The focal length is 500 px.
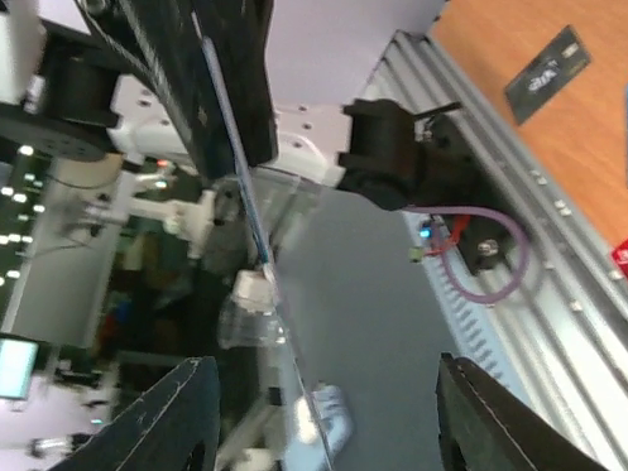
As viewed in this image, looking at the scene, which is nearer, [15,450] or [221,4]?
[221,4]

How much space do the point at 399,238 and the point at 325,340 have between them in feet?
0.669

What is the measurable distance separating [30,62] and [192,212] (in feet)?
3.664

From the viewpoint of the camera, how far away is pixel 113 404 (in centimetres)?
308.3

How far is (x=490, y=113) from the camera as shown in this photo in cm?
49.6

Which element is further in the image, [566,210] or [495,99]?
[495,99]

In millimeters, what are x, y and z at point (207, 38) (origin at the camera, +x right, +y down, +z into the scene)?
(-15, -28, 70)

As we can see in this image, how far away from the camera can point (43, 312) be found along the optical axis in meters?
0.826

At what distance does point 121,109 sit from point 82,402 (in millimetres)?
3256

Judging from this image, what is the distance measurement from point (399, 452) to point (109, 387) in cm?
296.5

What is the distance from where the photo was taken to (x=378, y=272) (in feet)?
2.050

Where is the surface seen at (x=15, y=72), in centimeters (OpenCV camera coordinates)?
(-20.0, -10.9, 32.9)

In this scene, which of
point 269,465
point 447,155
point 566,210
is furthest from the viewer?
point 269,465

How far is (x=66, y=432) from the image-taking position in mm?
3233

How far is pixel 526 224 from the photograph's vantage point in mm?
428

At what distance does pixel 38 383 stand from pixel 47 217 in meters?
2.744

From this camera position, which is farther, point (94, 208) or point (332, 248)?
point (94, 208)

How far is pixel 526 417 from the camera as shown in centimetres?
6.8

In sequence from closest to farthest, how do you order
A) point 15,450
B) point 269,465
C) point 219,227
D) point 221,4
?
point 221,4 → point 269,465 → point 219,227 → point 15,450

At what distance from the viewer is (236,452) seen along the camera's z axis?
2.823 ft

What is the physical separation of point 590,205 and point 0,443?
370.1 cm

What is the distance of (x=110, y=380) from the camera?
121.63 inches

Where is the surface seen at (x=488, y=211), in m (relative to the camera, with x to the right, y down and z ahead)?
(0.160, -0.022, 0.451)
